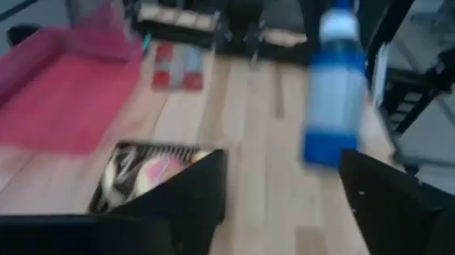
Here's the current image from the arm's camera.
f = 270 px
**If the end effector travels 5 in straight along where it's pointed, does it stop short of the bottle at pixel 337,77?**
no

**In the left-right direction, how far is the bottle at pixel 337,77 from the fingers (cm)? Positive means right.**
3.3

